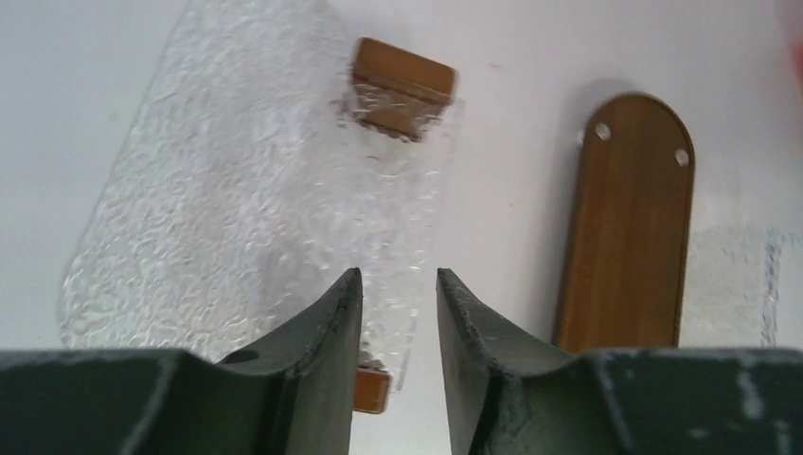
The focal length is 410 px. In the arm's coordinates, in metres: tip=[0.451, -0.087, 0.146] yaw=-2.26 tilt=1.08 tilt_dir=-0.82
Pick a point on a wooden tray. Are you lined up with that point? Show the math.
Wooden tray: pixel (626, 260)
Going straight down, the gripper lands at: (353, 290)
Offset right in the picture ≈ 0.200 m
Offset up in the picture ≈ 0.023 m
Picture right, in the arm's axes = (cos(yaw), sin(yaw)) = (cos(-2.26), sin(-2.26)) = (-0.636, -0.772)
Picture up, in the arm's axes = (-sin(yaw), cos(yaw)) = (0.772, -0.636)
Move = offset right × picture right + offset up × picture up = 0.200 × (-0.636, -0.772) + 0.023 × (0.772, -0.636) = (-0.109, -0.169) m
Target = tip + move = (0.451, -0.087) + (-0.109, -0.169) = (0.342, -0.256) m
Length of the move = √((-0.109)² + (-0.169)²) = 0.201 m
Lined up (within 0.02 m)? 0.201 ≥ 0.02, so no
